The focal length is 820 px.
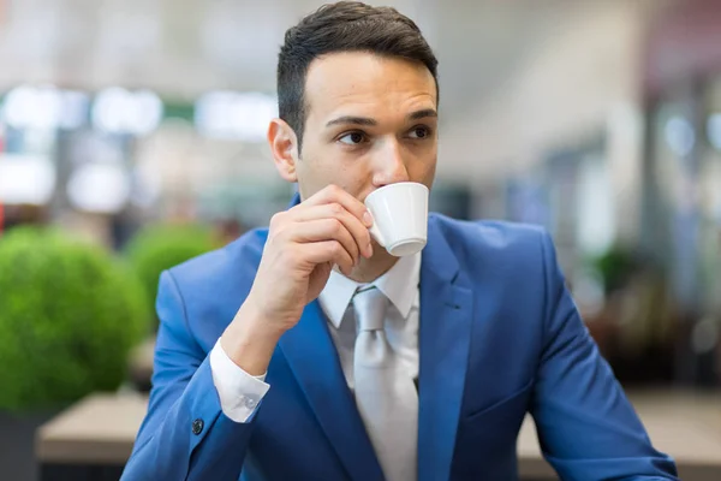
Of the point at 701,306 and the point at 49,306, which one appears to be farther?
the point at 701,306

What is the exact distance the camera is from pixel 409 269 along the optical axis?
1.52 m

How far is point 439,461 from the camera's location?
141cm

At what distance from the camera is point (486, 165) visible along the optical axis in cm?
2005

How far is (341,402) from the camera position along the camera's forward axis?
1.42 meters

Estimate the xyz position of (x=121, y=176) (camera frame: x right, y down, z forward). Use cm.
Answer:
(-429, -116, 1484)

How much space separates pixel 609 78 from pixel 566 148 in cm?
315

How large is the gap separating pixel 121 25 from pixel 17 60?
321 cm

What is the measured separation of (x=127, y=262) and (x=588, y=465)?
17.6 ft

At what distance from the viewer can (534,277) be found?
1.57 m

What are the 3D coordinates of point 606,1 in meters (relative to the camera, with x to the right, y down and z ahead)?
(2.50, -2.42, 8.38)

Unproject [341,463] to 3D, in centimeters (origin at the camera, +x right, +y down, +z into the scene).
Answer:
(-3, 38, 141)

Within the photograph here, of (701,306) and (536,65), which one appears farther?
(536,65)

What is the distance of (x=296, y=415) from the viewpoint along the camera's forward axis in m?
1.43

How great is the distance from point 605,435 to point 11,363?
2162mm

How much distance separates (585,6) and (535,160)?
6.51m

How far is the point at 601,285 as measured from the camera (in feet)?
26.0

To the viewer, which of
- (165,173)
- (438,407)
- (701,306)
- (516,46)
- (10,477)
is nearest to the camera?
(438,407)

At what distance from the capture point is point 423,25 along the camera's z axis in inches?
365

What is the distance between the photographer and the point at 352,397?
1.46m

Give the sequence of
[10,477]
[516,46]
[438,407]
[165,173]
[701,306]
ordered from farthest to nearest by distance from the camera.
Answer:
[165,173] > [516,46] > [701,306] > [10,477] > [438,407]

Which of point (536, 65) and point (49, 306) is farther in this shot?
point (536, 65)

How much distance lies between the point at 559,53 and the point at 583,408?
9889mm
